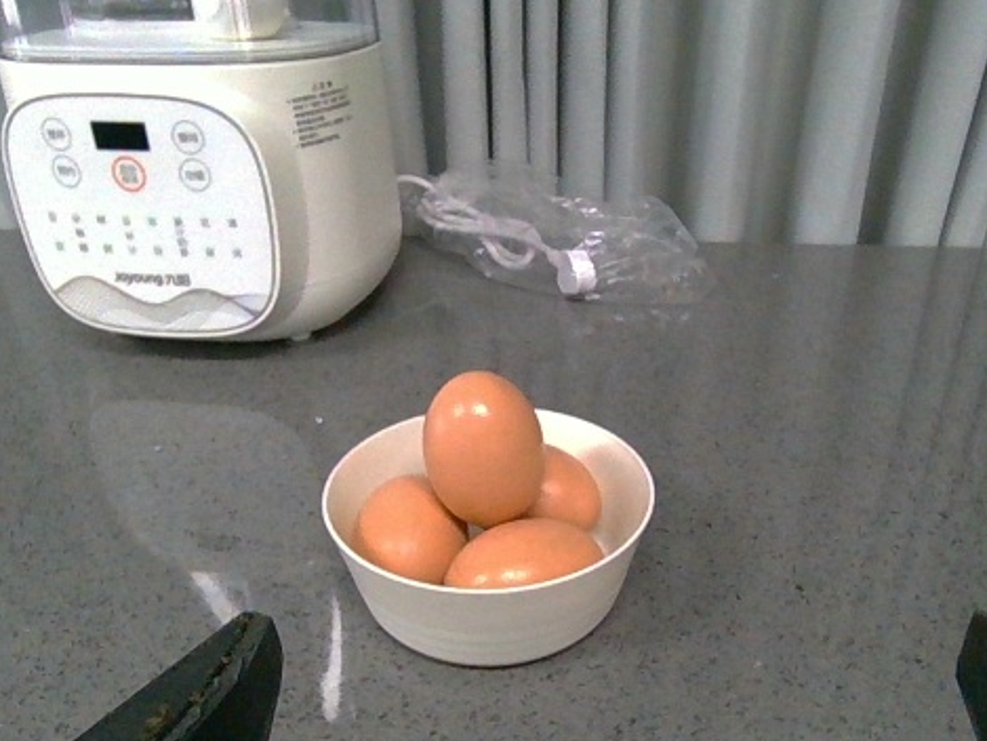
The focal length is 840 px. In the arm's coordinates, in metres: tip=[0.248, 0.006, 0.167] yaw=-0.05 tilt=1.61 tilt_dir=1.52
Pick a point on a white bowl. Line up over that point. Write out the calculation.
White bowl: pixel (495, 615)
Spot straight below the gripper: below the image
Error right in the image ≈ -0.023 m
Error up in the image ≈ 0.131 m
Image right, in the arm's axes = (cos(yaw), sin(yaw)) = (cos(-0.05), sin(-0.05)) = (0.999, -0.050)
Image up, in the arm's axes = (-sin(yaw), cos(yaw)) = (0.050, 0.999)
Move = error right * image right + error up * image up = -0.023 * (0.999, -0.050) + 0.131 * (0.050, 0.999) = (-0.016, 0.132) m
Goal = tip + move = (0.248, 0.006) + (-0.016, 0.132) = (0.232, 0.138) m
Length of the move = sqrt((-0.016)^2 + 0.132^2) = 0.133 m
Lined up before the move (within 0.02 m)? 0.133 >= 0.02, so no
